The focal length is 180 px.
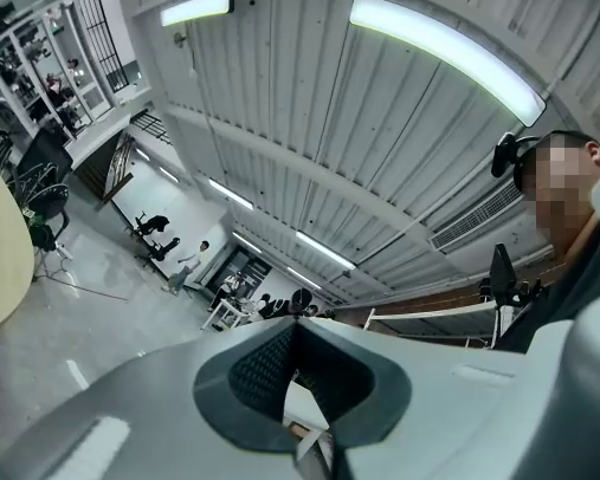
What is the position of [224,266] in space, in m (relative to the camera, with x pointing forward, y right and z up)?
(5.404, -2.396, -0.869)

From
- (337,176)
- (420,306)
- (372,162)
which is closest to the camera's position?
(372,162)

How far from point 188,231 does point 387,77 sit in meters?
5.59

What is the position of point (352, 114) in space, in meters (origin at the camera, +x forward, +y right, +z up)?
(1.415, 0.498, 1.173)

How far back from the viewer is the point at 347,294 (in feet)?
17.84

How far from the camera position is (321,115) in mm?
1573

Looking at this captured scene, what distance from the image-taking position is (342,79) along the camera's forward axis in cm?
117.3

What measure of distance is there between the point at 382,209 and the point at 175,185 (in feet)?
20.24

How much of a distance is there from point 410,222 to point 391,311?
2.21 metres

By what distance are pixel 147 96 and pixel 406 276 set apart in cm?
588.0

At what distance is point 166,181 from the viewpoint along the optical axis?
197.95 inches

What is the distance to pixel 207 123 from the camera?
2.29m

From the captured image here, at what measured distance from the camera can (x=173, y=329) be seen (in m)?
3.35

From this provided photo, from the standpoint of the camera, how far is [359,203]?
6.787 feet

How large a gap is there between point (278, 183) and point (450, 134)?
246.8cm

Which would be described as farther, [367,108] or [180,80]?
[180,80]

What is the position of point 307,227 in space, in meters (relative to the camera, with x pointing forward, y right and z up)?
(3.637, 0.146, 0.253)

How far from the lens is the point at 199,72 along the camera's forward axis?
1681 millimetres

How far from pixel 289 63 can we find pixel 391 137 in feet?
3.94

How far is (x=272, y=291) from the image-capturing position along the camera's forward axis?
17.704ft

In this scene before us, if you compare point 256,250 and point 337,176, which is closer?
point 337,176

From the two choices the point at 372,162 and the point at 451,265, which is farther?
the point at 451,265

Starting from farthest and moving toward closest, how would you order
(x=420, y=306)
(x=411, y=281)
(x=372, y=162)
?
1. (x=411, y=281)
2. (x=420, y=306)
3. (x=372, y=162)
